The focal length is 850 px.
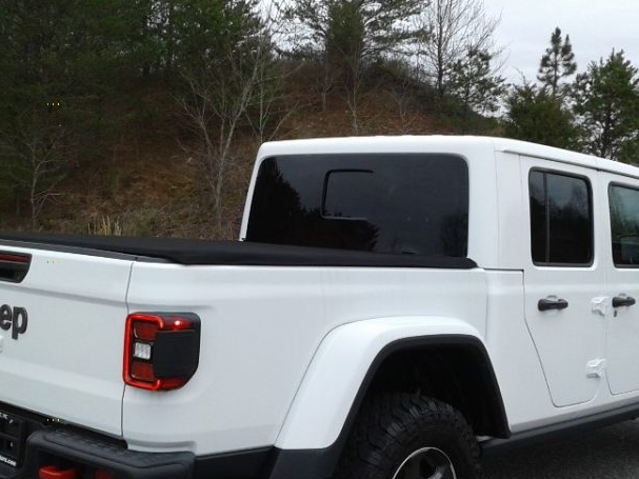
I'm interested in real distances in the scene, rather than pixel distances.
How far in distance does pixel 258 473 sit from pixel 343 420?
13.0 inches

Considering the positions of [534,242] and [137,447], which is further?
[534,242]

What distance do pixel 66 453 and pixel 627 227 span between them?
10.8 ft

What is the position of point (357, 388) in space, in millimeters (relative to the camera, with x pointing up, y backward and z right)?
(-509, -2879, 129)

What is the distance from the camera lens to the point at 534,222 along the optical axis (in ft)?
12.9

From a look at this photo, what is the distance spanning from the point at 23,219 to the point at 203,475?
29.1 meters

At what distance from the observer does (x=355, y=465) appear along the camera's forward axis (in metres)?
2.95

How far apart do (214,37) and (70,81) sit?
503 centimetres

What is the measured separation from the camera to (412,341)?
122 inches

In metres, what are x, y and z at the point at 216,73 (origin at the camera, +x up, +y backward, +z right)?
(5.83, -30.26, -3.61)

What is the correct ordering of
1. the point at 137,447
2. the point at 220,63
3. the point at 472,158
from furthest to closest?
the point at 220,63 > the point at 472,158 > the point at 137,447

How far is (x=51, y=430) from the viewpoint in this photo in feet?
9.15

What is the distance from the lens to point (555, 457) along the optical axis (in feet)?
17.8

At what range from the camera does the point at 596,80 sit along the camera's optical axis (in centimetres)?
3339

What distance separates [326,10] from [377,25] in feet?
6.81

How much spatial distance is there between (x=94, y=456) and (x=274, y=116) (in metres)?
30.3

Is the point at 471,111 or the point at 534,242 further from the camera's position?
the point at 471,111

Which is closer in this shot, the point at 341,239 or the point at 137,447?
the point at 137,447

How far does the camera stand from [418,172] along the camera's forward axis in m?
3.98

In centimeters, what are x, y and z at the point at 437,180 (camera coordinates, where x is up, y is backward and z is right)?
(27, -390, 54)

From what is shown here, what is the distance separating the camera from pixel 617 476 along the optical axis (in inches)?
199

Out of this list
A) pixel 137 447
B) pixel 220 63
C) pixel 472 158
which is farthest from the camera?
pixel 220 63

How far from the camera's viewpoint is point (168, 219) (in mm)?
29744
